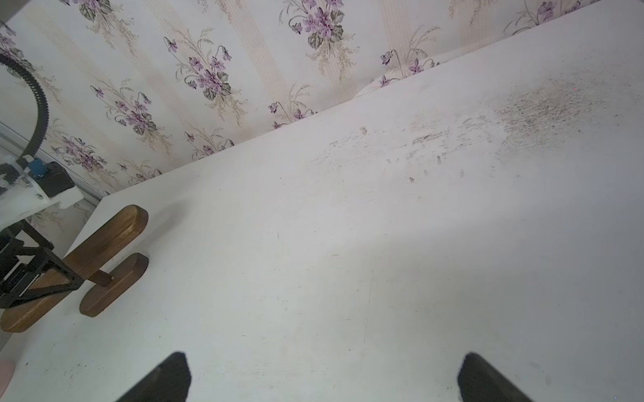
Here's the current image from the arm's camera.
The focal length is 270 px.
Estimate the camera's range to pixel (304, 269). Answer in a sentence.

Relative to the camera, pixel (304, 269) sits at a depth of 32.8 centimeters.

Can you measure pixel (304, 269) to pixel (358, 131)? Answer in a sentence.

A string stretched from pixel (304, 269) to pixel (358, 131) would measure 22.9 centimeters.

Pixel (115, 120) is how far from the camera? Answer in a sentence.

Relative to the camera, pixel (115, 120) sits at a depth of 61.1 centimeters.

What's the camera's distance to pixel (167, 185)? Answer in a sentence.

From the lens, pixel (167, 185) is about 63.1 centimeters away.

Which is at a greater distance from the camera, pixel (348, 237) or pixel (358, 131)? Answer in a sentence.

Of pixel (348, 237) and pixel (358, 131), the one with the larger depth is pixel (358, 131).

